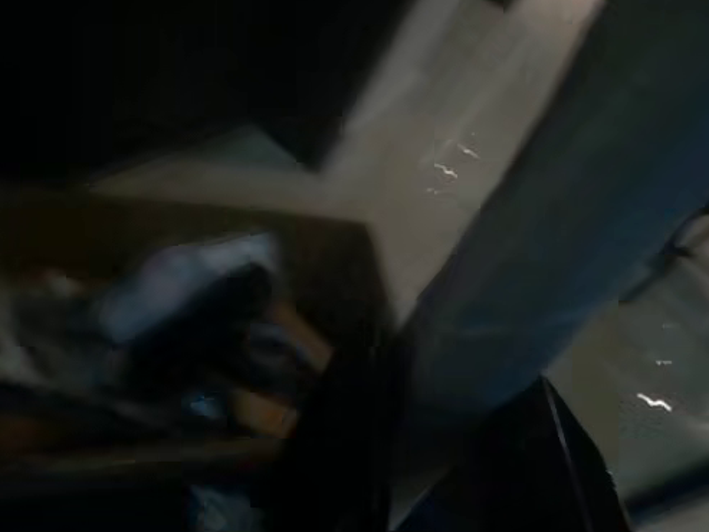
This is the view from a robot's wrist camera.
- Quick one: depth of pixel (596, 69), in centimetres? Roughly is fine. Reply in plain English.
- The z-distance from the camera to pixel (596, 69) is 8 centimetres.
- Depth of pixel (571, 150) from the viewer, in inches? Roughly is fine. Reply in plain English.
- Seen from the camera, pixel (571, 150) lies at a depth of 3 inches.
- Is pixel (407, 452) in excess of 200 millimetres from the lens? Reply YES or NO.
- NO
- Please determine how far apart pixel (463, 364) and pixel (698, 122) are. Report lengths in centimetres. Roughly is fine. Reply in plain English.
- Straight-line distance, pixel (463, 364) to pixel (698, 122): 5 centimetres.
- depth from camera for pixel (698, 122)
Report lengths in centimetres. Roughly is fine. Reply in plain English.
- Relative to the camera, pixel (698, 122) sits at a depth of 8 centimetres.
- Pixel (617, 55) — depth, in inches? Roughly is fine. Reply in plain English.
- The range from the camera to pixel (617, 55) is 3 inches.
